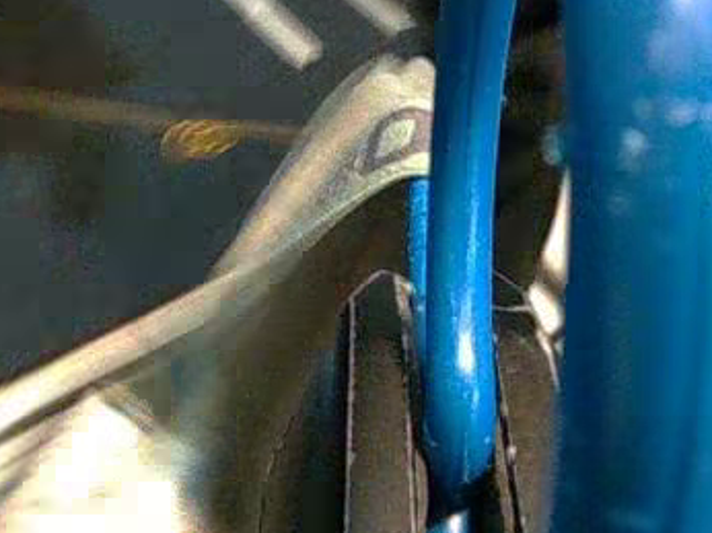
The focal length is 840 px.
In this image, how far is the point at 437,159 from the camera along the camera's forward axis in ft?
0.265

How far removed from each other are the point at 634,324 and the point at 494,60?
31mm

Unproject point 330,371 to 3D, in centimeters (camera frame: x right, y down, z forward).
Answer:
(-0.2, 1.0, 8.0)

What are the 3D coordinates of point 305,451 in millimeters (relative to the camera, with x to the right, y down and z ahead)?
(-4, 16, 75)

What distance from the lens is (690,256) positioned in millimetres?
55

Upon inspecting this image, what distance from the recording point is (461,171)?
0.079m

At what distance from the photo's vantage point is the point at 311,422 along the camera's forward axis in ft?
0.250

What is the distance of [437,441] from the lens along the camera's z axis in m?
0.075

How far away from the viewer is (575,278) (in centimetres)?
5.9

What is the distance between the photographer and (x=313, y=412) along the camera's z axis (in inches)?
3.03

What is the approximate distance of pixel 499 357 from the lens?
0.271 ft

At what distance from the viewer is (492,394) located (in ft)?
0.251

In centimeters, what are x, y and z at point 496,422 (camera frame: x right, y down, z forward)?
(1.2, 1.4, 7.6)
